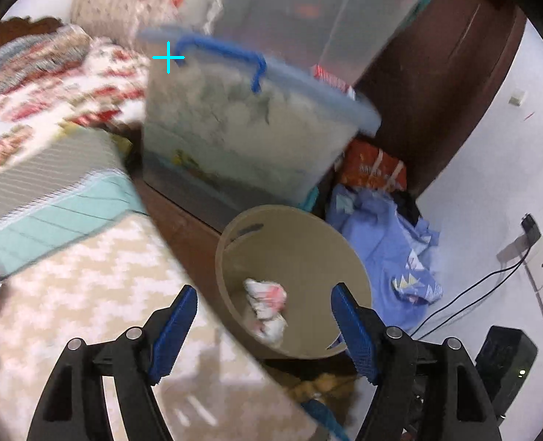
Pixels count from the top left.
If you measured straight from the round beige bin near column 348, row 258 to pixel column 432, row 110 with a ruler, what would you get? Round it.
102 centimetres
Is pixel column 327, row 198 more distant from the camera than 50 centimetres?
yes
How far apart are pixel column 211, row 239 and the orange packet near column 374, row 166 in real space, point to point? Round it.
81 centimetres
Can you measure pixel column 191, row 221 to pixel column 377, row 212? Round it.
56 centimetres
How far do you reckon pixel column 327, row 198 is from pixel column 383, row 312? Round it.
44 centimetres
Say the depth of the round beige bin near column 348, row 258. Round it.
33 centimetres
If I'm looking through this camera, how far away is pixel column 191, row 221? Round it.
52 centimetres
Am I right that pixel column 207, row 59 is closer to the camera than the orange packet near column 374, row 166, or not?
yes
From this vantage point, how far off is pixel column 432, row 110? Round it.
80 centimetres
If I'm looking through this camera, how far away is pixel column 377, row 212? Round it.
67 centimetres
